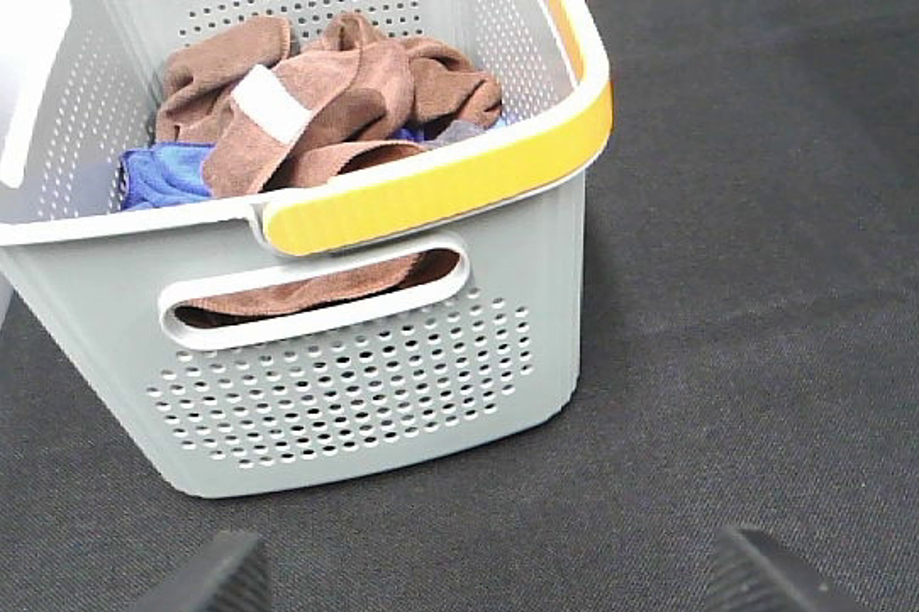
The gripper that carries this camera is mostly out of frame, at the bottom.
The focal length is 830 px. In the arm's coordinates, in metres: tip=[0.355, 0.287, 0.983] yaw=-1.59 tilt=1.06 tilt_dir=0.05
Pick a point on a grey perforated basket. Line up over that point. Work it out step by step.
Grey perforated basket: at (368, 380)
Spot straight below the gripper: below the picture
Error right in the picture: about -0.069 m
Error up in the picture: about 0.188 m
Picture right, in the arm's axes = (cos(yaw), sin(yaw)) = (cos(-1.59), sin(-1.59)) = (-0.019, -1.000)
Picture up, in the arm's axes = (-sin(yaw), cos(yaw)) = (1.000, -0.019)
Move = error right * picture right + error up * picture up = -0.069 * (-0.019, -1.000) + 0.188 * (1.000, -0.019) = (0.189, 0.065) m
Target = tip + move = (0.355, 0.287) + (0.189, 0.065) = (0.544, 0.352) m
Distance to move = sqrt(0.189^2 + 0.065^2) = 0.200 m
Lined up already (within 0.02 m)? 0.200 >= 0.02, so no
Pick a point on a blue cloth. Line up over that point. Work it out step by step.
Blue cloth: at (158, 170)
Spot straight below the gripper: below the picture
Error right in the picture: about -0.208 m
Error up in the picture: about 0.353 m
Picture right, in the arm's axes = (cos(yaw), sin(yaw)) = (cos(-1.59), sin(-1.59)) = (-0.019, -1.000)
Picture up, in the arm's axes = (-sin(yaw), cos(yaw)) = (1.000, -0.019)
Move = error right * picture right + error up * picture up = -0.208 * (-0.019, -1.000) + 0.353 * (1.000, -0.019) = (0.357, 0.201) m
Target = tip + move = (0.355, 0.287) + (0.357, 0.201) = (0.712, 0.488) m
Distance to move = sqrt(0.357^2 + 0.201^2) = 0.410 m
Lined up already (within 0.02 m)? 0.410 >= 0.02, so no
